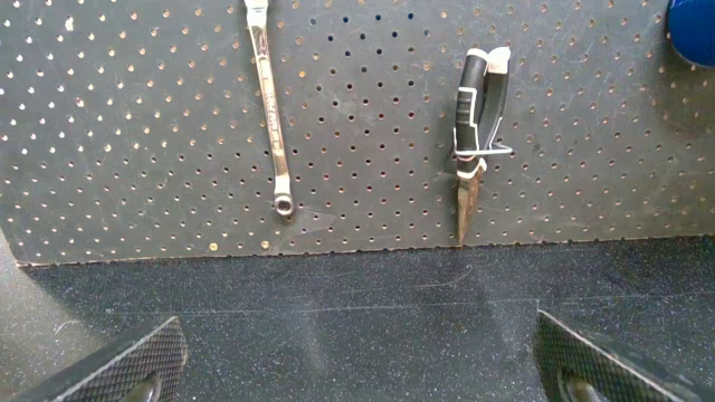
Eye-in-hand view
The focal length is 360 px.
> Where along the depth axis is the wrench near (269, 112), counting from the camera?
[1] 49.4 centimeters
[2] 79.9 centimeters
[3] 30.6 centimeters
3
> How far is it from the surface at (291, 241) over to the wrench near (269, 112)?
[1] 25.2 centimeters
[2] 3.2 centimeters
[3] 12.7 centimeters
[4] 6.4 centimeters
3
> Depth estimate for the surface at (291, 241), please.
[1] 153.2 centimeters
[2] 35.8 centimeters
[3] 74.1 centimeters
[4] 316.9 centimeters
2
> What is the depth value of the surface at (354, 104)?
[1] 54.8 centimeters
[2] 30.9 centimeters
2
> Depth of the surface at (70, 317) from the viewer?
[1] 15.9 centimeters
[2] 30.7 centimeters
2
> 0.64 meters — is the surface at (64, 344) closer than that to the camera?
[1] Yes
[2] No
1
